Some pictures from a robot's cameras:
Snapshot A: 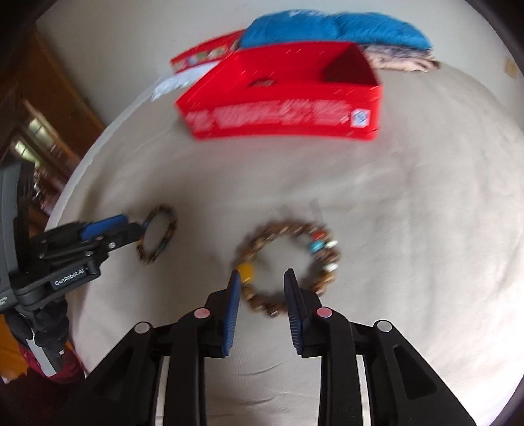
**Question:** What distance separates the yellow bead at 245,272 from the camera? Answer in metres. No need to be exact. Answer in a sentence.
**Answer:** The yellow bead at 245,272 appears at a camera distance of 0.15 m.

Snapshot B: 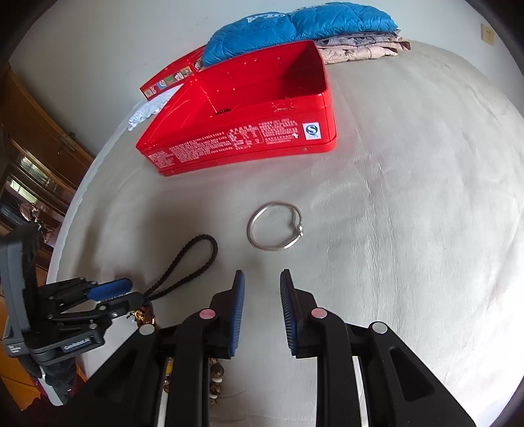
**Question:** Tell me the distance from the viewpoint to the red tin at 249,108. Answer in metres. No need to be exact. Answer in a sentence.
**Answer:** The z-distance from the camera to the red tin at 249,108 is 0.16 m.

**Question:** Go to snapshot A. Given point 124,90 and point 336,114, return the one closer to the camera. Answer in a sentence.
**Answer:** Comparing how far point 124,90 and point 336,114 are from the camera, the nearer is point 336,114.

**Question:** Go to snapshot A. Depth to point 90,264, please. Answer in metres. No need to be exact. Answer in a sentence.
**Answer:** The image puts point 90,264 at a depth of 0.10 m.

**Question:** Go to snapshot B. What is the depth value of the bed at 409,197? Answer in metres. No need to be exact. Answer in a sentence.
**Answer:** The camera sees the bed at 409,197 at a depth of 0.14 m.

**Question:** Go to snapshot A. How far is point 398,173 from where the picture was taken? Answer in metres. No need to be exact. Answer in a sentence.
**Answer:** Measured from the camera, point 398,173 is 0.16 m away.

